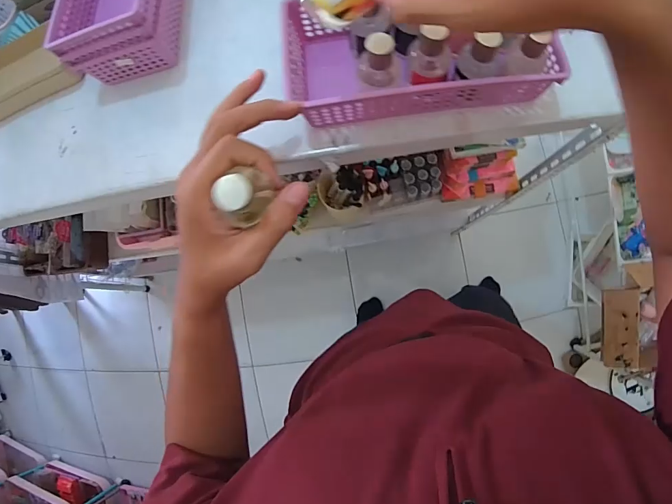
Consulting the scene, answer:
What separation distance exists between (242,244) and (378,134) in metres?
0.181

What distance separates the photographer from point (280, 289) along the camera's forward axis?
144.6 centimetres

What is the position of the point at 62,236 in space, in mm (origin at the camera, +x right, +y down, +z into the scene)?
(-584, -11, 758)

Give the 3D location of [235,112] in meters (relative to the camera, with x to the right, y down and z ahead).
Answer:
(-0.071, -0.094, 0.275)

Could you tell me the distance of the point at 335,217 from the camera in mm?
830

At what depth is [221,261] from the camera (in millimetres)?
277

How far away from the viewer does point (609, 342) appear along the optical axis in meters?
0.831

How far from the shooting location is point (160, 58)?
0.386 meters

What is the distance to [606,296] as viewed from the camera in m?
0.844

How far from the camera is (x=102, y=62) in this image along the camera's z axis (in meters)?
0.362

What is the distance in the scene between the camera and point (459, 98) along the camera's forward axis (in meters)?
0.345

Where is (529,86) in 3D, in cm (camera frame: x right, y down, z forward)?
(17.3, -14.5, 32.7)

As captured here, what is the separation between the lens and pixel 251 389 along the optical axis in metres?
1.432
